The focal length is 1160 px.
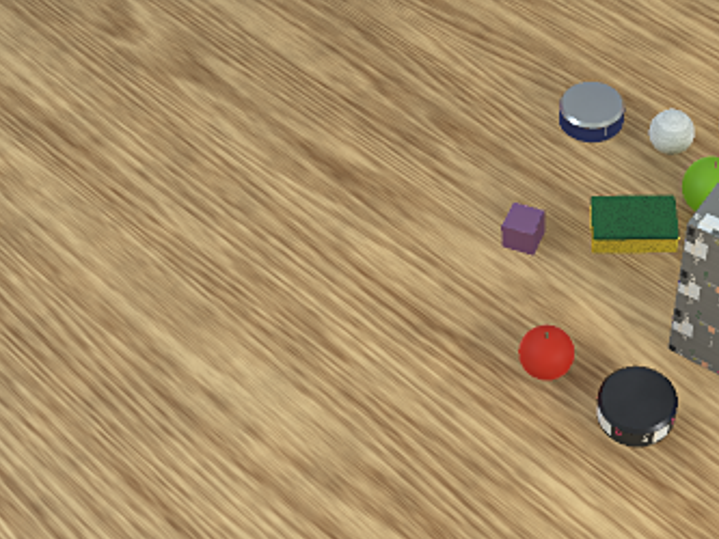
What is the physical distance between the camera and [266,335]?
1.338m

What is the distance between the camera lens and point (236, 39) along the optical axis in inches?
65.36

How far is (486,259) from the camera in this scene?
1367 millimetres

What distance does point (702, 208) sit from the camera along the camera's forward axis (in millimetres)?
1095

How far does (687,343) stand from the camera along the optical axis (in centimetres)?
122.3

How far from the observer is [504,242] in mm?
1367

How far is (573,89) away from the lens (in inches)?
58.23

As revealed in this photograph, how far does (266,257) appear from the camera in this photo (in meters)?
1.409

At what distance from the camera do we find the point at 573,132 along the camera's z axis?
1.459 meters
